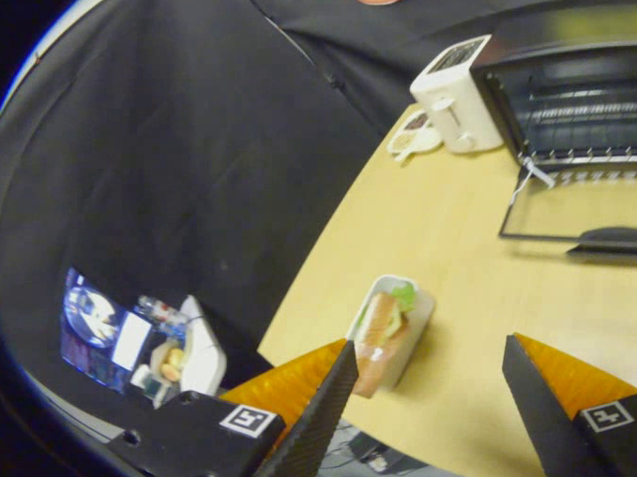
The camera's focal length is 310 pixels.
Looking at the small dish at (411,134) and the spot at pixel (314,366), the camera sits closer to the spot at pixel (314,366).
The camera depth at the white toaster at (455,97) is 33 cm.
Of the spot at pixel (366,192) and the spot at pixel (443,126), the more distant from the viewpoint is the spot at pixel (366,192).
Along the camera's viewing axis, the spot at pixel (607,288) is 17 cm out.
The z-distance from the camera to the spot at pixel (424,104) is 38 cm.
The camera sees the spot at pixel (269,306) at a depth of 100 cm.
Measured in 3D, the distance from the small dish at (411,134) to the white toaster at (455,97) is 22 cm.
